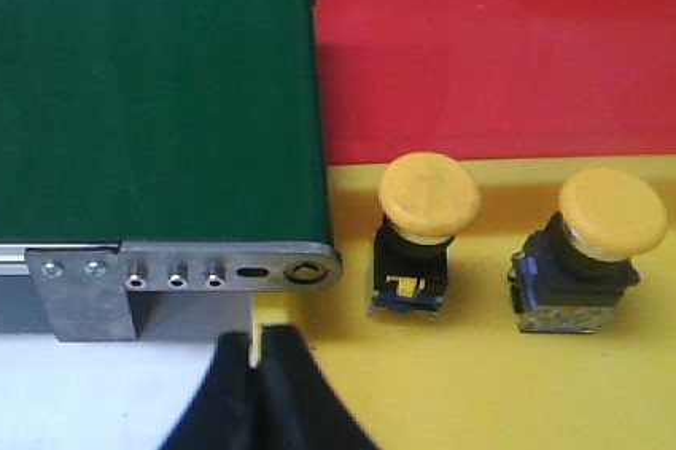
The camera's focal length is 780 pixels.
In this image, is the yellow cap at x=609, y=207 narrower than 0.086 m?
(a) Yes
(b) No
(a) Yes
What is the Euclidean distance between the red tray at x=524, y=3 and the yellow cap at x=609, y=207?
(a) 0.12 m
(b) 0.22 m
(b) 0.22 m
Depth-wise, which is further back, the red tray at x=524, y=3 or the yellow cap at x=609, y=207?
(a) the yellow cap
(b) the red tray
(b) the red tray
